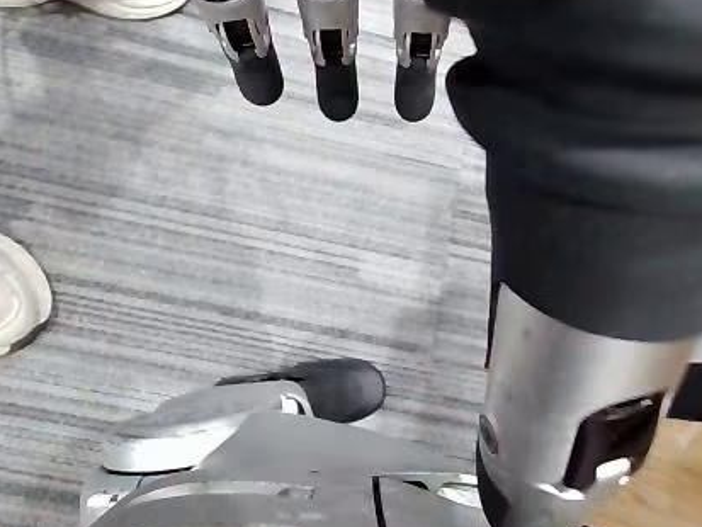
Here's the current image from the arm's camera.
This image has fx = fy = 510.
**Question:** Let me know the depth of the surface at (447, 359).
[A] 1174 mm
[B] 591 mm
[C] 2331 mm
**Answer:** B

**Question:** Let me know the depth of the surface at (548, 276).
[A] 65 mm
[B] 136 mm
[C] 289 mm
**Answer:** A

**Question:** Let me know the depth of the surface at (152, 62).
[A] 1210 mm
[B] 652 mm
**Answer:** B

